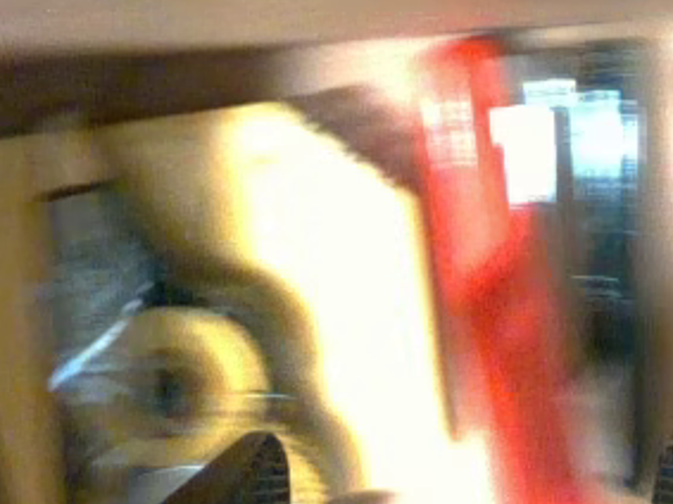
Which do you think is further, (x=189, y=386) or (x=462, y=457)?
(x=462, y=457)

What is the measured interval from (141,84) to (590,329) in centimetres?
10.1

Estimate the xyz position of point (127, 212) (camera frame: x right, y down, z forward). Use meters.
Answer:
(-0.036, -0.007, 0.142)

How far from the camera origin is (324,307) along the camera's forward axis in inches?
5.79

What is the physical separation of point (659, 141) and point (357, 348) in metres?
0.076

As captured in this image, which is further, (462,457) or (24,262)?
(462,457)

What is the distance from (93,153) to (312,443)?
6.7 centimetres

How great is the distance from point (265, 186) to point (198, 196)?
0.012 meters

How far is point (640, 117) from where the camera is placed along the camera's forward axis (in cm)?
15.0

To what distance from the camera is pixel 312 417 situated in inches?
6.00

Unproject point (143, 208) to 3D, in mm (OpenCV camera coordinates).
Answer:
(-33, -8, 142)

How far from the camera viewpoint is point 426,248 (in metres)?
0.147

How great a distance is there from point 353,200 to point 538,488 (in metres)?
0.067

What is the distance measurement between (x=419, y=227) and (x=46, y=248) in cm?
6.5

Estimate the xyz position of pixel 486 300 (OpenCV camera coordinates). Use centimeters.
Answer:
(2.9, 0.9, 14.4)

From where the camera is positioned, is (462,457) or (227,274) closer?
(227,274)

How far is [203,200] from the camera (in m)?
0.142

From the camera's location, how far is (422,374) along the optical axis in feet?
0.497

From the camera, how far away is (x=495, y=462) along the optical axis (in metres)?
0.171

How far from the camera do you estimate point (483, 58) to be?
139 millimetres

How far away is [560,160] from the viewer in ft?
0.491
